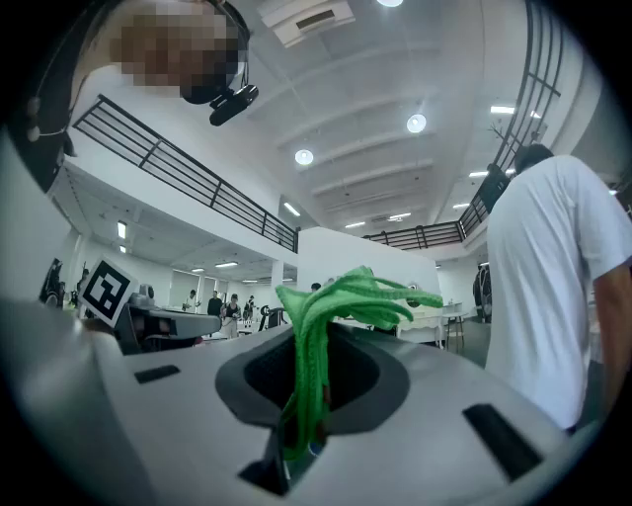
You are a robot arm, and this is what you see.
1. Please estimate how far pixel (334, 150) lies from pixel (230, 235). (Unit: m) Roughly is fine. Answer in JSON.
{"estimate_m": 4.5}
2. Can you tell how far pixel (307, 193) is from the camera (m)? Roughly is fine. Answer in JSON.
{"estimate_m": 6.4}
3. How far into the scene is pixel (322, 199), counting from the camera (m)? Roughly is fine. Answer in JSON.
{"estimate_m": 7.2}
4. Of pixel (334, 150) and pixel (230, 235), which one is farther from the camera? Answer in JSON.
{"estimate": "pixel (334, 150)"}
